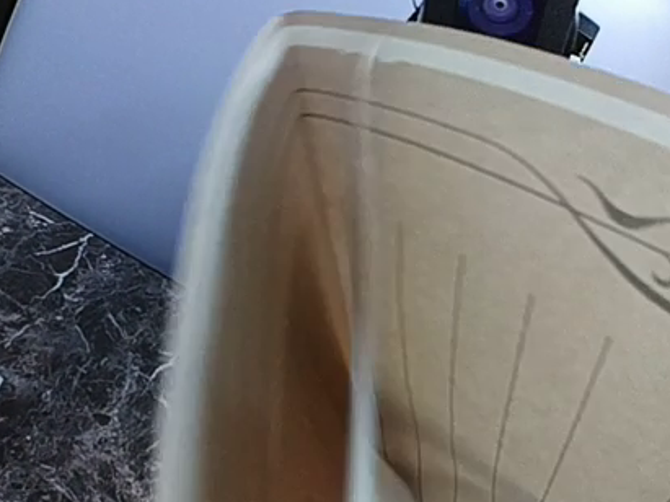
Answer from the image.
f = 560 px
Checking point column 31, row 243 against point column 66, row 475, the farther from the camera turns out to be point column 31, row 243.
Along the viewing axis, point column 168, row 80 lies beyond point column 43, row 325 by 20.2 cm.
From the camera's viewpoint, the farther of point column 101, row 357 and point column 67, row 59 is point column 67, row 59.
Point column 10, row 62 appears at a camera distance of 73.5 cm.
Point column 43, row 325 and point column 168, row 80 sit about 37.7 cm from each other.
